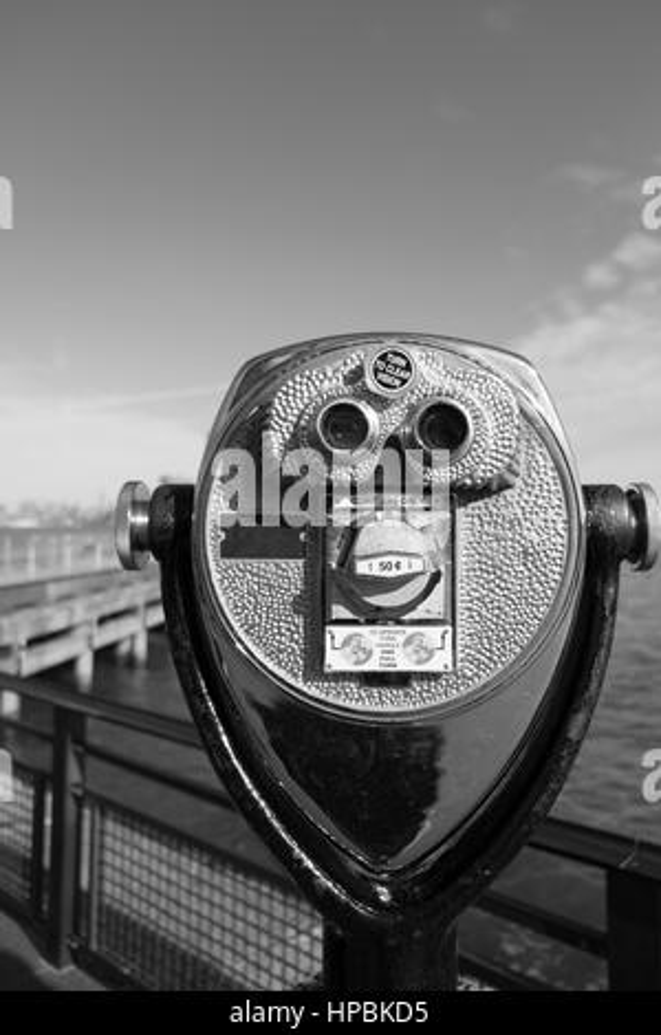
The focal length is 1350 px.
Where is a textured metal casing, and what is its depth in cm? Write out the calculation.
Position in the image: (490, 523)
Edge pixels: (199, 593), (573, 470)
Apparent size = √((573 − 199)² + (593 − 470)²) = 394 px
Actual size ≈ 26.5 cm
Depth = focal length × actual size ÷ apparent size = 1350 × 26.5 ÷ 394 = 90.8 cm
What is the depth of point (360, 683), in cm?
90.2
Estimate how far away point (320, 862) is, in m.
0.933
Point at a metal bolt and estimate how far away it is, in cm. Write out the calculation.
Position in the image: (133, 527)
Edge pixels: (133, 483), (133, 569)
Apparent size = 569 − 483 = 86 px
Actual size ≈ 6.1 cm
Depth = focal length × actual size ÷ apparent size = 1350 × 6.1 ÷ 86 = 95.8 cm
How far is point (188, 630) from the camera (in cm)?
96.1
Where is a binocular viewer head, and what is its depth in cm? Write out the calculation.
Position in the image: (388, 523)
Edge pixels: (194, 540), (582, 505)
Apparent size = √((582 − 194)² + (540 − 505)²) = 390 px
Actual size ≈ 26.0 cm
Depth = focal length × actual size ÷ apparent size = 1350 × 26.0 ÷ 390 = 90.0 cm
